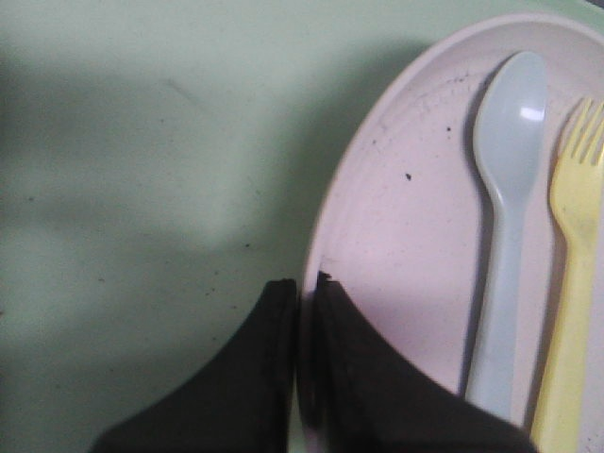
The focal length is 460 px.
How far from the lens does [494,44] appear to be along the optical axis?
165mm

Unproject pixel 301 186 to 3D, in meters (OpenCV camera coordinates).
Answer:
(0.000, -0.007, 0.164)

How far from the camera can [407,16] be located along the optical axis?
0.683ft

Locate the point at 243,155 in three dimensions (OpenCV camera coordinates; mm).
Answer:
(-20, -17, 154)

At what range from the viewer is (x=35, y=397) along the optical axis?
114 millimetres

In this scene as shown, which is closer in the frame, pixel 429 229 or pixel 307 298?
pixel 307 298

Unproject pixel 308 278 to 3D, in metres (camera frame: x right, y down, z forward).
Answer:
(0.001, 0.019, 0.119)

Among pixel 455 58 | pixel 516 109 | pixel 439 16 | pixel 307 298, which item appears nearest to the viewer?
pixel 307 298

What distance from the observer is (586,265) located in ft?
0.644

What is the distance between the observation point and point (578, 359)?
192 mm

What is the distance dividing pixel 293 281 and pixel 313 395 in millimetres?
27

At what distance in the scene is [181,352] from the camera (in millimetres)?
134

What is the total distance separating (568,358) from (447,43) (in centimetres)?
13.7

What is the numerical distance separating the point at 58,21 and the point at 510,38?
0.478 ft

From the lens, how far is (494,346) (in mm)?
176

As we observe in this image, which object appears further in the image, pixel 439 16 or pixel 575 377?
pixel 439 16

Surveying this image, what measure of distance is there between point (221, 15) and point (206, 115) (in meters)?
0.037

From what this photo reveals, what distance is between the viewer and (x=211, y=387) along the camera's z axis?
7.1 cm

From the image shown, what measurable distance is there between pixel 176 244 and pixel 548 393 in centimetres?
15.8

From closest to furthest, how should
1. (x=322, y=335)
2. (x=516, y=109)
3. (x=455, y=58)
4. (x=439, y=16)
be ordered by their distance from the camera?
(x=322, y=335)
(x=455, y=58)
(x=516, y=109)
(x=439, y=16)

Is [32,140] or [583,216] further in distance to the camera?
[583,216]

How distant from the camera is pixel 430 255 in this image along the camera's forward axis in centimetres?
16.8

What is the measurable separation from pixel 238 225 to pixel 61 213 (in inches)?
1.98
